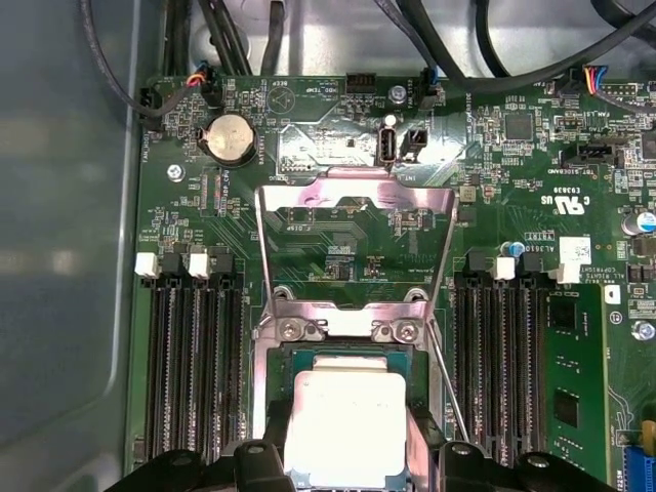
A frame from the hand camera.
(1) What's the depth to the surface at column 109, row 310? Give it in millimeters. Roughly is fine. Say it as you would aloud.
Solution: One hundred fifty-seven millimetres.
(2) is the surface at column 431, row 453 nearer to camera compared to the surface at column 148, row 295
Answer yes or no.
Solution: Yes.
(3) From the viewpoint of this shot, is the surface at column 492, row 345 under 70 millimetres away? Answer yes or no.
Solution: No.
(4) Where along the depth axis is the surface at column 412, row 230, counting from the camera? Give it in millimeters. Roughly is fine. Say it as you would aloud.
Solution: One hundred seventy millimetres.
